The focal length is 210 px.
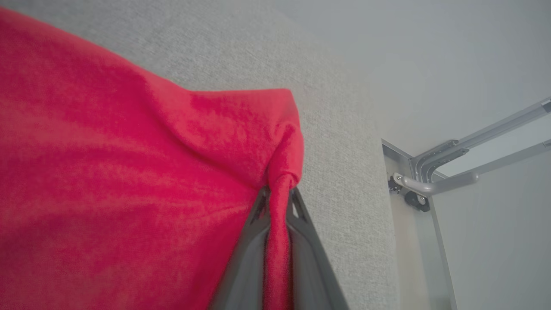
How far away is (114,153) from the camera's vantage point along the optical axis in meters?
0.096

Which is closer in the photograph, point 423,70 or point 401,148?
point 423,70

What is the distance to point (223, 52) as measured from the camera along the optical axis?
161 millimetres

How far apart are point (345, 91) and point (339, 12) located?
0.372m

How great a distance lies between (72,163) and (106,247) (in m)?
0.038

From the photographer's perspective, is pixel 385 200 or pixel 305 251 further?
pixel 385 200

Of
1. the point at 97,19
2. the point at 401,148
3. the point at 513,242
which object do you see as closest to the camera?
the point at 97,19

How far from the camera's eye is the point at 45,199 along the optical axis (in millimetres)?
78

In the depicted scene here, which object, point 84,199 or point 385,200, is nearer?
point 84,199

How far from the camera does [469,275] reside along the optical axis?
571 mm

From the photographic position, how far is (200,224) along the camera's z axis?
104 millimetres

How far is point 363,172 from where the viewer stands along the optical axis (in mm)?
201

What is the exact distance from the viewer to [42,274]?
0.070 metres

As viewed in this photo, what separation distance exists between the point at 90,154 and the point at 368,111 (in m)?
0.271

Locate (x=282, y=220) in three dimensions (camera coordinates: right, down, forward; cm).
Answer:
(0.3, 1.8, 7.9)

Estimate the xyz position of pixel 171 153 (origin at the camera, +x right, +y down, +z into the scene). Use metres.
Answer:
(-0.054, -0.010, 0.109)

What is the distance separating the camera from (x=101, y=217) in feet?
0.280

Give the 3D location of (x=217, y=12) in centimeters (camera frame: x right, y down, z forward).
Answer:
(-5.0, -13.9, 18.2)

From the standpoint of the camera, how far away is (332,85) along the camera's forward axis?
0.234 m

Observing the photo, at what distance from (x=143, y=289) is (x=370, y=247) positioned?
154 mm

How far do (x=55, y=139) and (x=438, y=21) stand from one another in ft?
2.240

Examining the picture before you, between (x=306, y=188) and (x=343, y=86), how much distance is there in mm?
157

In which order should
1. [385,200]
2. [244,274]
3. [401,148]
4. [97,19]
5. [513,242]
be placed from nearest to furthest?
[244,274], [97,19], [385,200], [513,242], [401,148]
